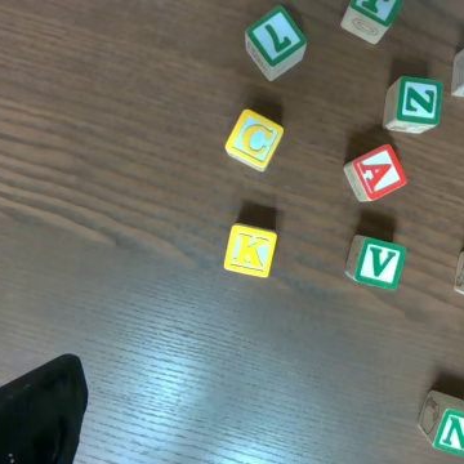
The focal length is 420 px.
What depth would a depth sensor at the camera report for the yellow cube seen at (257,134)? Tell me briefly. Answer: I'd say 0.271 metres.
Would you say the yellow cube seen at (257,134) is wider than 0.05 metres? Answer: No.
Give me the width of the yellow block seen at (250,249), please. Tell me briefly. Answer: It's about 0.029 metres across.
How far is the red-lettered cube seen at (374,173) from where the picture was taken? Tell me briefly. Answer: About 0.277 metres.
